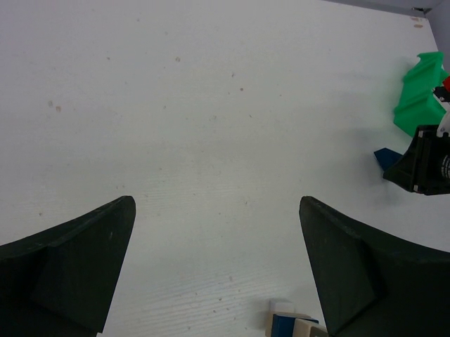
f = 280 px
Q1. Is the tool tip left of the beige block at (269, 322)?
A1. Yes.

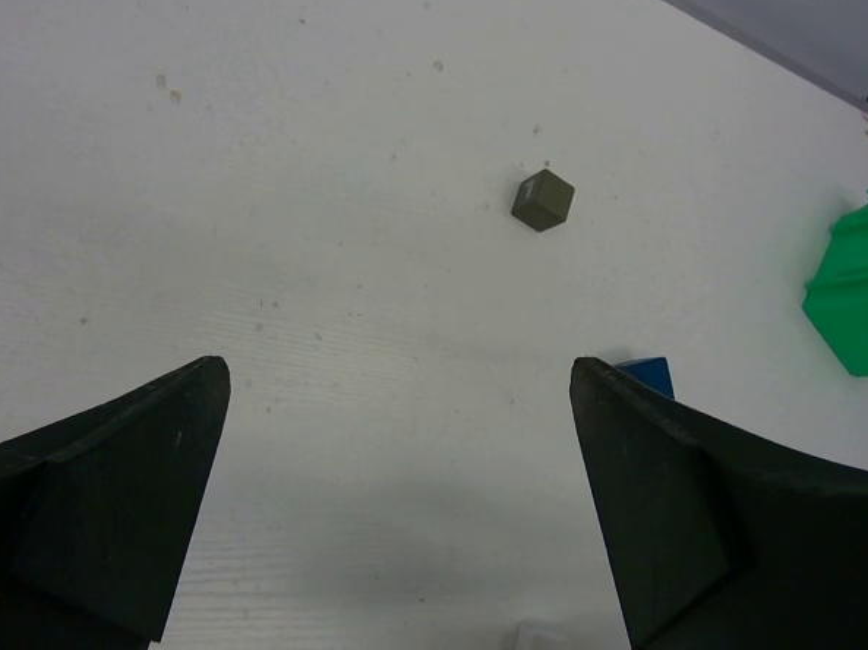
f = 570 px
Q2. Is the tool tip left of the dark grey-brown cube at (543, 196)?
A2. Yes.

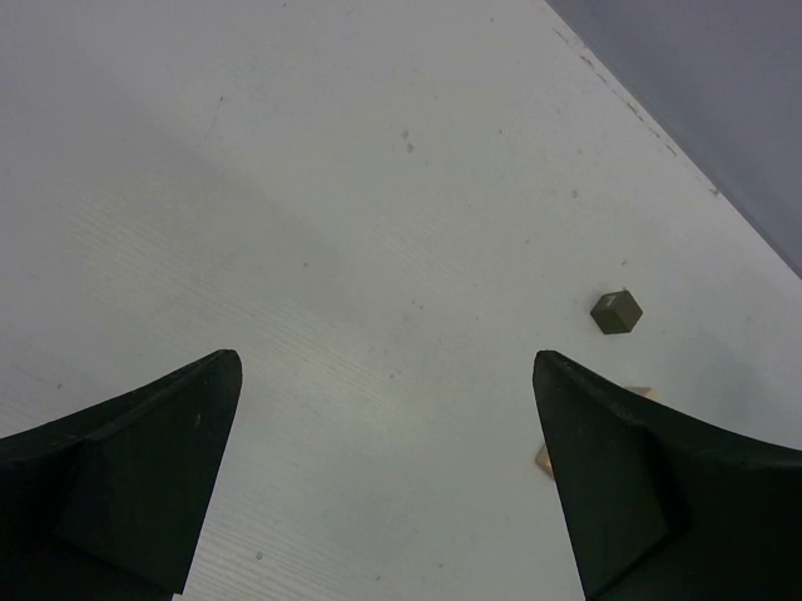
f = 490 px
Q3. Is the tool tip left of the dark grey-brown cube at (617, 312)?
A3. Yes.

